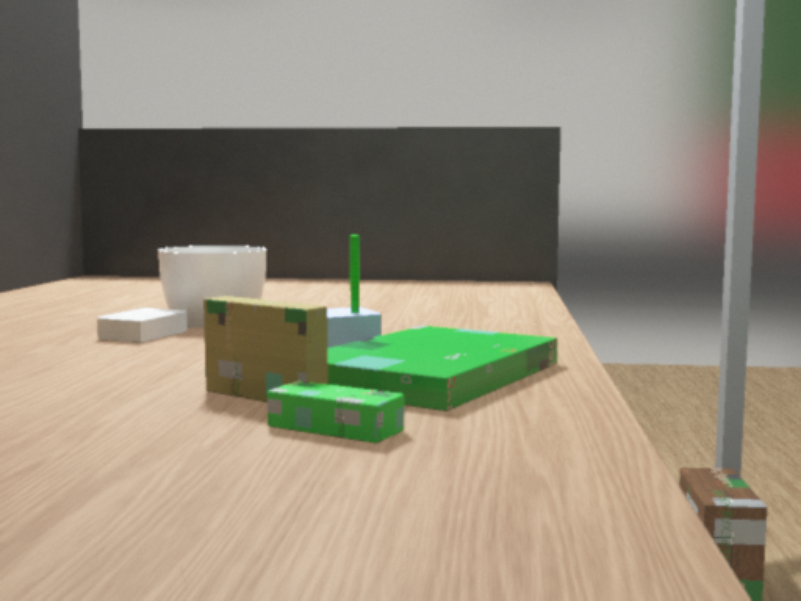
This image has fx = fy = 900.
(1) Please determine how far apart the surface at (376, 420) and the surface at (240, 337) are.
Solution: 0.155 m
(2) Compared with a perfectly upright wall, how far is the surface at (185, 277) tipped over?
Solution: 4°
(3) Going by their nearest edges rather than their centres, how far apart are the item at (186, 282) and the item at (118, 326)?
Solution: 0.017 m
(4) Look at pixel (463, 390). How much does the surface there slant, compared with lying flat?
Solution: 90°
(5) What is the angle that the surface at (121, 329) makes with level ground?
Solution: 90°
